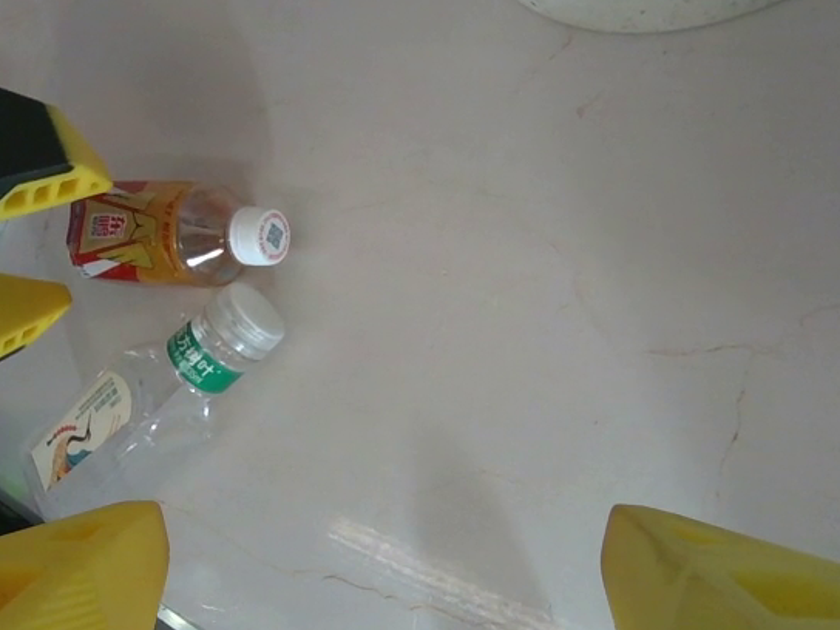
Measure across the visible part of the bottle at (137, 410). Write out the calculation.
Real size ≈ 17.0 cm
Endpoints: (28, 482), (280, 318)
Size in the image = √((280 − 28)² + (482 − 318)²) = 301 px
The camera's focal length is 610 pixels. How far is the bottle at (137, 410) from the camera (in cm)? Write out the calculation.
Depth = focal length × real size ÷ size in the image = 610 × 17.0 ÷ 301 = 34.5 cm
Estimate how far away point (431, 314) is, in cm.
29.8
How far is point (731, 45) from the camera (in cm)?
25.0
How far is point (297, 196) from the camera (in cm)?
34.6
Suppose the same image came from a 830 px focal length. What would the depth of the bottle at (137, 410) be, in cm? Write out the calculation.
Depth = focal length × real size ÷ size in the image = 830 × 17.0 ÷ 301 = 46.9 cm
